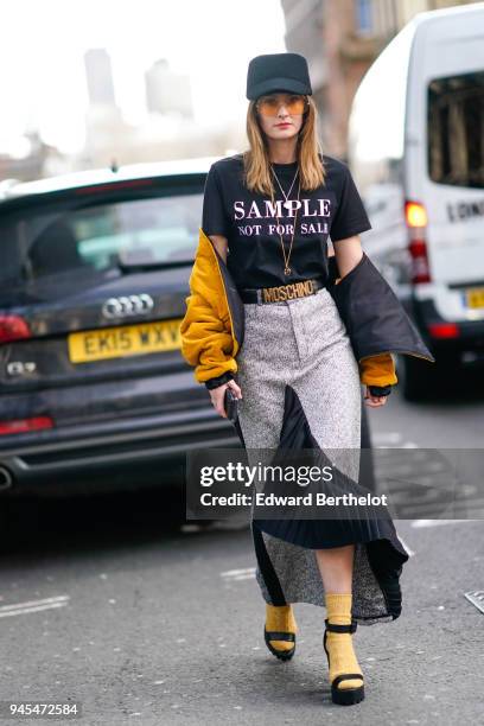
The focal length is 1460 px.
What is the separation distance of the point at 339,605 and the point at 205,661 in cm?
75

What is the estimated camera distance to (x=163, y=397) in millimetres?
6492

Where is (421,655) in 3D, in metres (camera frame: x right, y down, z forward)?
(0.57, 0.93, 4.64)

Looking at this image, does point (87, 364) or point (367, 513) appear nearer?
point (367, 513)

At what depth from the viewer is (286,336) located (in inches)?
173

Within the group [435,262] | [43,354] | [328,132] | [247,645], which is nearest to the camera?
[247,645]

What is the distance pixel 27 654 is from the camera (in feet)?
17.0

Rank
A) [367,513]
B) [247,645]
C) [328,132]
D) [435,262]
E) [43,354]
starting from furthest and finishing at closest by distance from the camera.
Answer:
1. [328,132]
2. [435,262]
3. [43,354]
4. [247,645]
5. [367,513]

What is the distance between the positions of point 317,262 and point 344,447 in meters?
0.57

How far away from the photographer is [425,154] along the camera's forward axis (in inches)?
419

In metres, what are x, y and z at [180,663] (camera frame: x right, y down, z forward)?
(-0.20, 1.00, 4.86)

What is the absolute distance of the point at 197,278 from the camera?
4449 mm

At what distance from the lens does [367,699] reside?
4.24 meters

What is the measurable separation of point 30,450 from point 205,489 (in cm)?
153

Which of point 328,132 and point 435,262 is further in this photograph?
point 328,132

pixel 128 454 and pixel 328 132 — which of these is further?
pixel 328 132

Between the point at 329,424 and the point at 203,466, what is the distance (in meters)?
1.74

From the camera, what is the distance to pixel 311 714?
4148mm

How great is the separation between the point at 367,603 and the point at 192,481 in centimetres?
134

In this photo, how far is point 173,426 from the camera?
6465 mm

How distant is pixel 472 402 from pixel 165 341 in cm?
501

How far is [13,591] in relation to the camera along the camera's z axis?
632cm

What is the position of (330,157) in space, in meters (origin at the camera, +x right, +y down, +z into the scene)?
(0.27, -0.64, 4.53)
